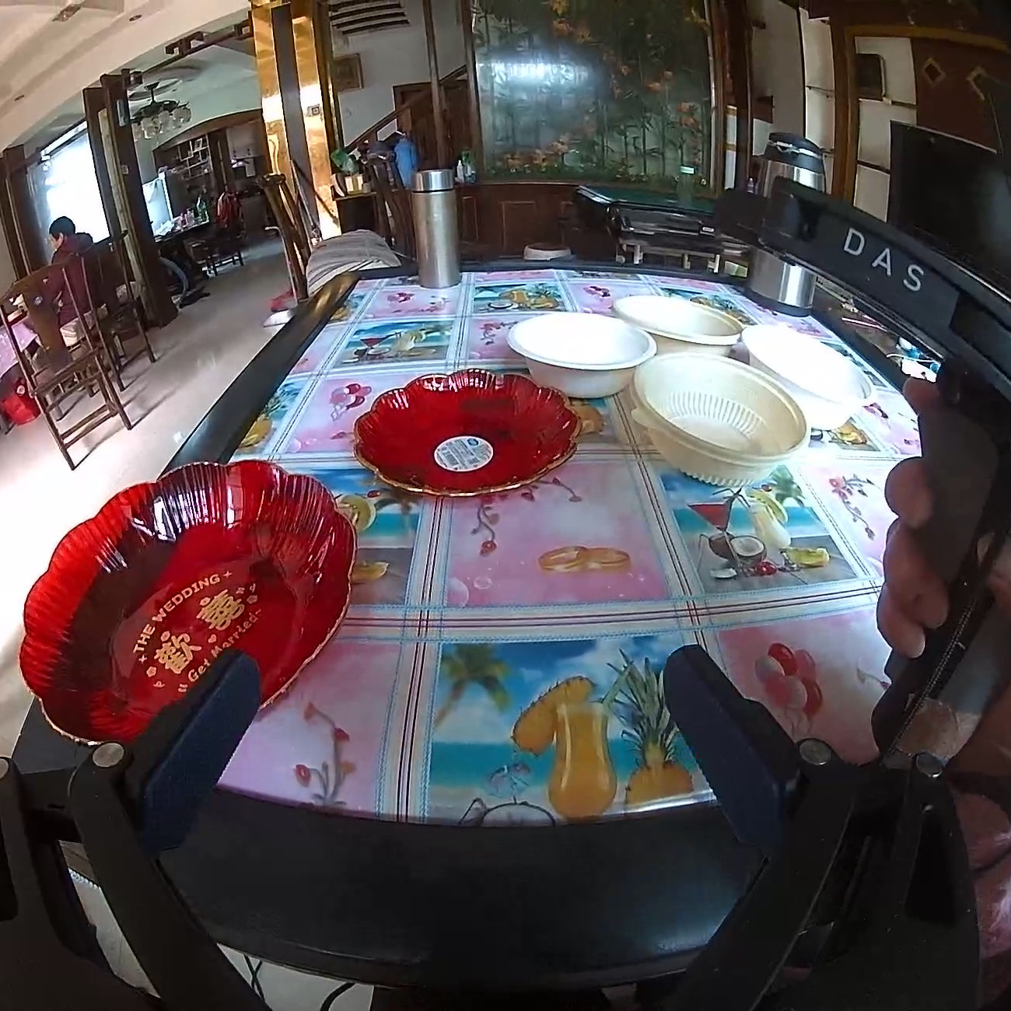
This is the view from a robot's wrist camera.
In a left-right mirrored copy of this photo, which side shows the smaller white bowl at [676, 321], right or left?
left
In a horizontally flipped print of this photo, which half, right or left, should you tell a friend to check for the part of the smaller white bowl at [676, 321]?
left
